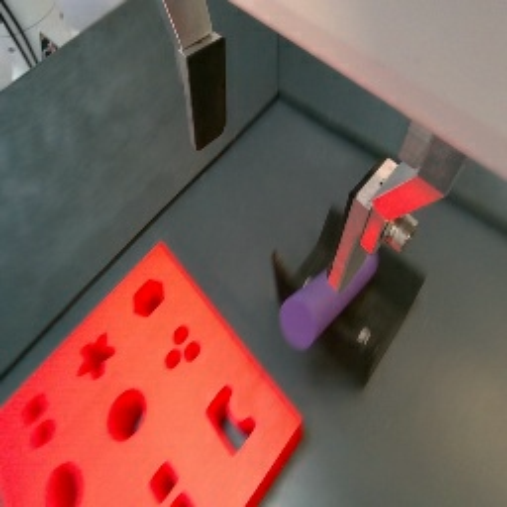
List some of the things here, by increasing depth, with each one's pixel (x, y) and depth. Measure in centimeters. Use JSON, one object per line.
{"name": "purple cylinder", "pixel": [307, 313], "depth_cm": 23.9}
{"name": "red shape sorting board", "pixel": [153, 399], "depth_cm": 29.9}
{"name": "black curved holder", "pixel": [365, 329], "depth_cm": 33.5}

